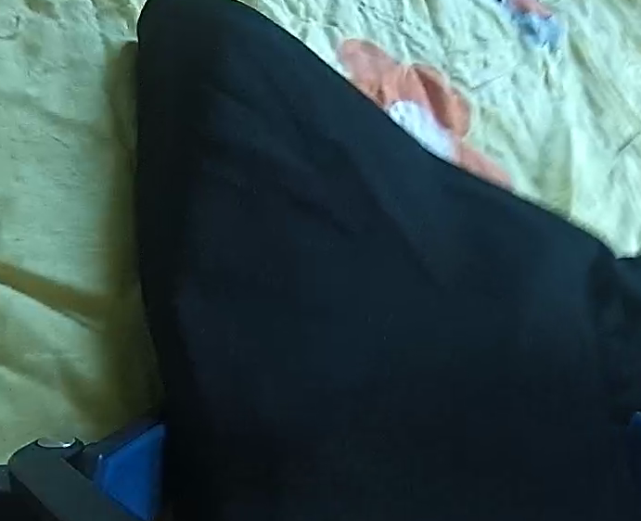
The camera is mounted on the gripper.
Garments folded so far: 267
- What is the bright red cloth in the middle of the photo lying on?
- The cloth is black, not red; it's on a yellowish-green patterned sheet.
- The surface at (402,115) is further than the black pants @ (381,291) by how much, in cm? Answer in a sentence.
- Seen from the camera, the surface at (402,115) lies further off than the black pants @ (381,291) by about 9.6 cm.
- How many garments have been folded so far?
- 267 garments
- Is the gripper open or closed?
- The gripper looks open, with its blue-tipped jaws far apart at the left and right edges.
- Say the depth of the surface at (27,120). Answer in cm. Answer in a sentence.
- From the lens, the surface at (27,120) is about 15.8 cm away.
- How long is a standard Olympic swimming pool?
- 50 metres
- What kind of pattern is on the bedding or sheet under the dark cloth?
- A floral-looking print
